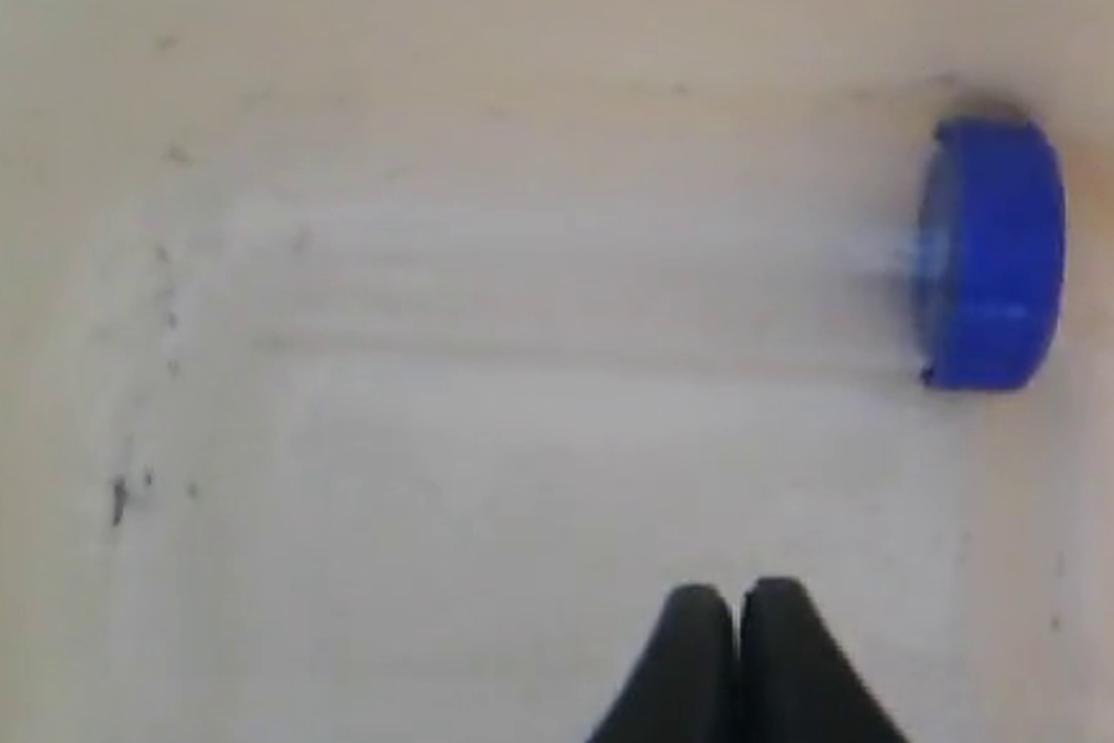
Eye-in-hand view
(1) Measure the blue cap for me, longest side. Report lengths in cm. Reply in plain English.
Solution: Estimated 3.6 cm.
